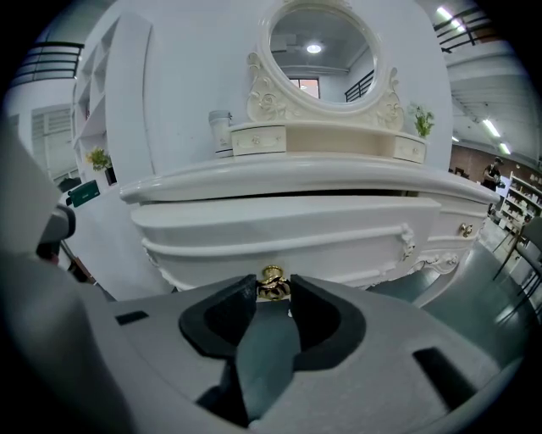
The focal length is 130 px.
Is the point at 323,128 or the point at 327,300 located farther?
the point at 323,128

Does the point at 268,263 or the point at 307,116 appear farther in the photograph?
the point at 307,116

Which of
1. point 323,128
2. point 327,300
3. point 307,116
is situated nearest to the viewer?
point 327,300

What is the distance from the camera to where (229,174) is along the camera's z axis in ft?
0.355

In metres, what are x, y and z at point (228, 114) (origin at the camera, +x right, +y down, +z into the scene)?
(-0.162, -0.365, 0.386)

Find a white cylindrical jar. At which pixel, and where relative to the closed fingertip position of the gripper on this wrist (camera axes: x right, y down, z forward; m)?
(221, 131), offset (-0.180, -0.352, 0.298)

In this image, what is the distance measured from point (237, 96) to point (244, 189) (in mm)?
562

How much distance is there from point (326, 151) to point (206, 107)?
0.555 metres

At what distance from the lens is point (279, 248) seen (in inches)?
4.31

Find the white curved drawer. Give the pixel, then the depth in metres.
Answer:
(288, 233), 0.109 metres

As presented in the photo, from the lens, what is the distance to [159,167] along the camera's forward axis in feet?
1.925

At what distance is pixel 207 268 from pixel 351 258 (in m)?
0.152

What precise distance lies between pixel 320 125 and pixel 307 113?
0.421ft

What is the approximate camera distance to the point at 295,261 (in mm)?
116

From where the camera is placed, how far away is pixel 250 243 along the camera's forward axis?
0.110m

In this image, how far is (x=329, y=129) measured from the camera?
1.119 feet

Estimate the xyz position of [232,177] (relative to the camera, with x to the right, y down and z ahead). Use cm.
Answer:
(-3.6, -3.2, 10.9)

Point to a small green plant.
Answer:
(423, 121)

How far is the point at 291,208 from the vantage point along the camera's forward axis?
0.359ft

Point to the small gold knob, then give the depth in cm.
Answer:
[271,286], 10.3 cm

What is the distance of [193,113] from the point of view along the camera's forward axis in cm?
44.9
